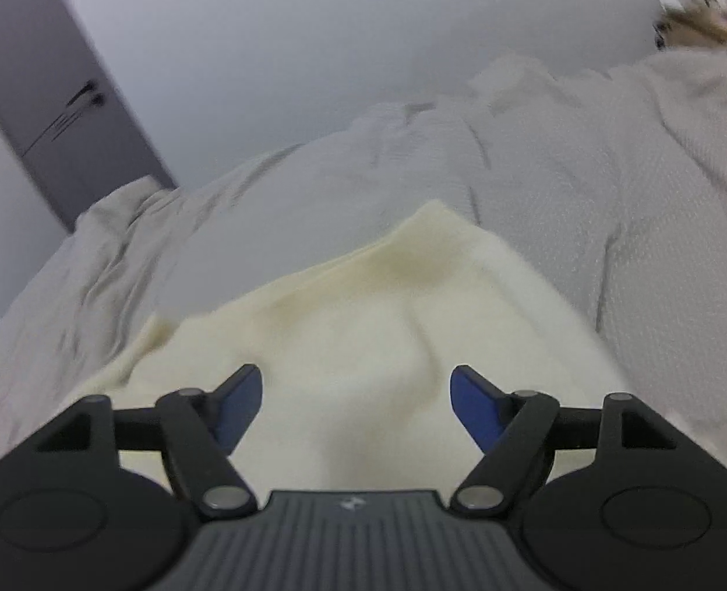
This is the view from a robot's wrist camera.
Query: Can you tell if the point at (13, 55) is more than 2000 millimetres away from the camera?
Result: No
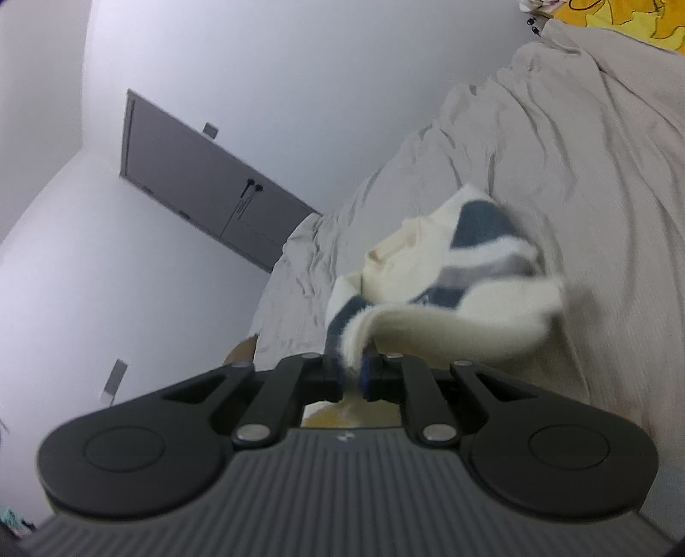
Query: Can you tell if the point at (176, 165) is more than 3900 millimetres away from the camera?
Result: No
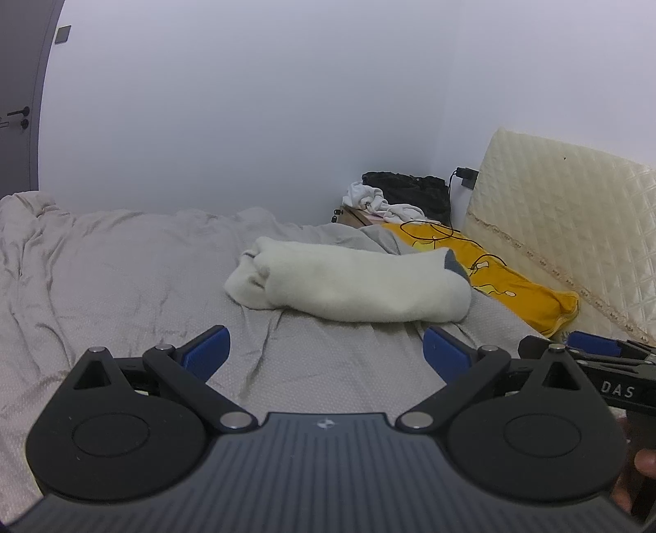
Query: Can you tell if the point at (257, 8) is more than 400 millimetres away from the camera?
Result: Yes
